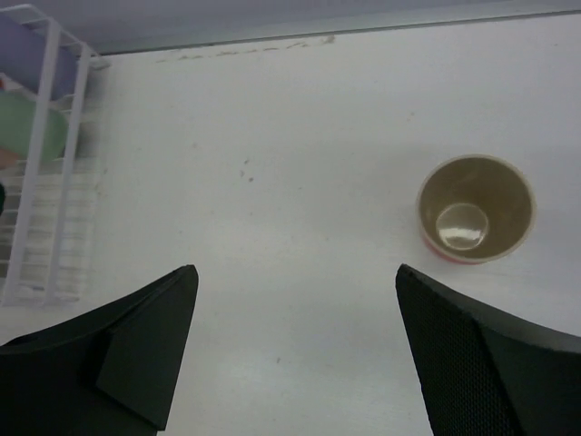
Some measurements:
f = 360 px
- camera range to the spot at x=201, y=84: 54 cm.
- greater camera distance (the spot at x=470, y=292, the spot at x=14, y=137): The spot at x=14, y=137.
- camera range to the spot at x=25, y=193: 46 cm.
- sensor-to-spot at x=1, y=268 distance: 57 cm.
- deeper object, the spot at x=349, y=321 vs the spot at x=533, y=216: The spot at x=349, y=321.
